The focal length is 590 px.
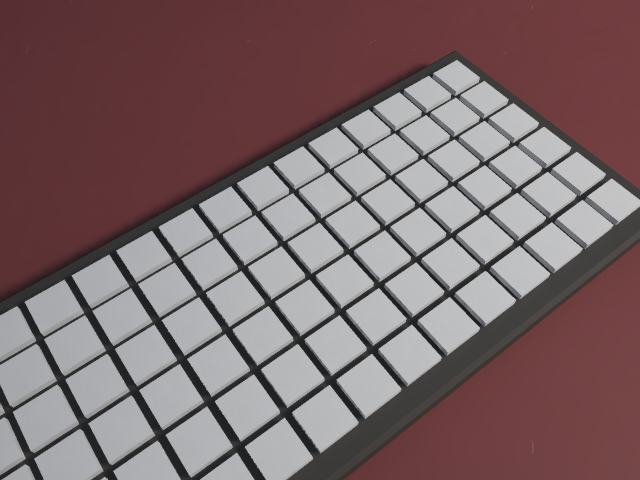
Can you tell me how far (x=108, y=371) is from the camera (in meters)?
0.208

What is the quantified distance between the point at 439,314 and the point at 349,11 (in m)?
0.206

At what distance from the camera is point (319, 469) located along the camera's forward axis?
0.192m

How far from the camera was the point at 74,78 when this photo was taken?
1.034 ft

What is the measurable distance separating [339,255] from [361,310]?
0.027 metres

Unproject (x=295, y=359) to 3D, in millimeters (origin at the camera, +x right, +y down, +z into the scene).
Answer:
(-9, 43, 210)

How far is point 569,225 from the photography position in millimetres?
240

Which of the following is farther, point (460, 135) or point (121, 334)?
point (460, 135)

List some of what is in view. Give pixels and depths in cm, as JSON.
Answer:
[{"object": "keyboard", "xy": [311, 294], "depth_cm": 22.4}]

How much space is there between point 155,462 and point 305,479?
4.9 cm

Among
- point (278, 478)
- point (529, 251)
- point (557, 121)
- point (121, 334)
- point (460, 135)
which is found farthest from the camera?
point (557, 121)

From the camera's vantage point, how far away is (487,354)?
0.214 meters

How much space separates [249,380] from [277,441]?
2.3 centimetres

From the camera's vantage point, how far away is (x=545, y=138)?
0.873 feet

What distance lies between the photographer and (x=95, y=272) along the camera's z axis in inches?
9.06

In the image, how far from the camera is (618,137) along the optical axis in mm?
289

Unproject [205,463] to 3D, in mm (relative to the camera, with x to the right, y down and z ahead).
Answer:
(-37, 72, 191)

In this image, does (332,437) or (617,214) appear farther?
(617,214)
